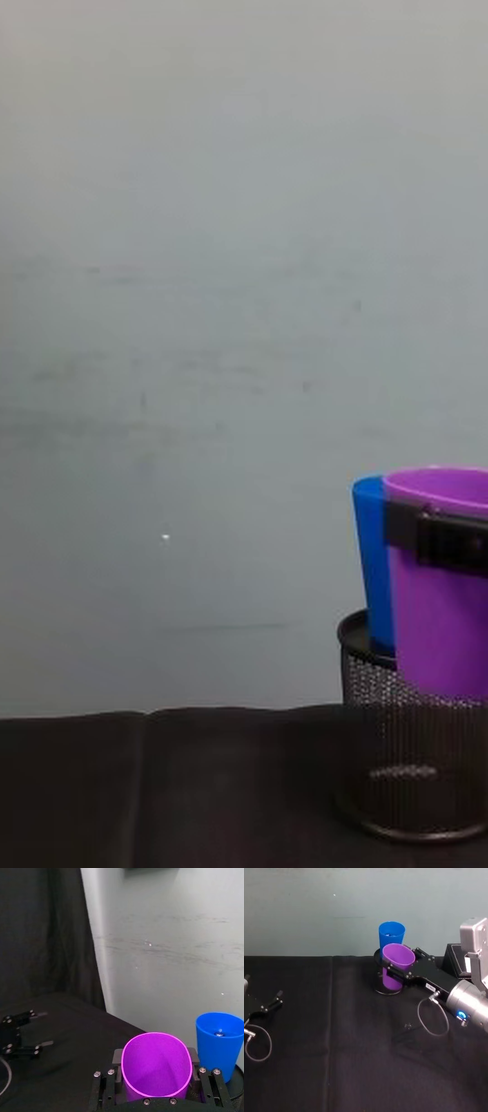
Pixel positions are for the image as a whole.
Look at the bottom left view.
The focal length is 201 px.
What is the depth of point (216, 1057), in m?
0.236
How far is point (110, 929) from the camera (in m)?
0.970
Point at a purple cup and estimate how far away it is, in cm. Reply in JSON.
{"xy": [155, 1067], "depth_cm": 17.0}
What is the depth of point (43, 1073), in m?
0.419
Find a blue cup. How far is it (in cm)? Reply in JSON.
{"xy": [220, 1043], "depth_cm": 22.6}
